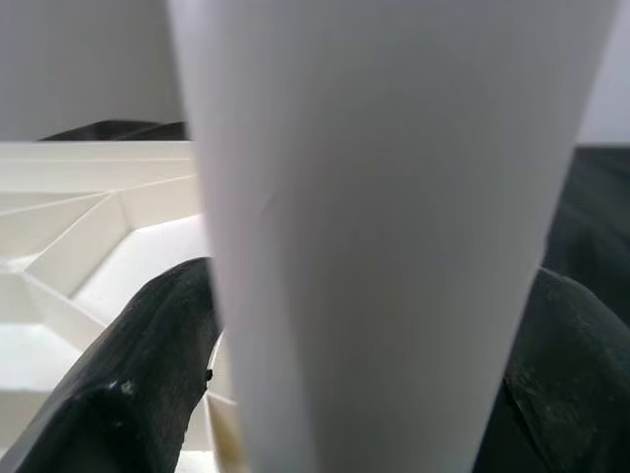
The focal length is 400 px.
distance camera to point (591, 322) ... 2.4 in.
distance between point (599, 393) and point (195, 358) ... 2.6 in.
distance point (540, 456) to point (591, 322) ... 1.0 in.
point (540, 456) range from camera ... 2.6 in.
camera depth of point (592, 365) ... 2.4 in.
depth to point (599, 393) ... 2.4 in.
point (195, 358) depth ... 2.8 in.
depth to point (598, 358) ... 2.4 in.
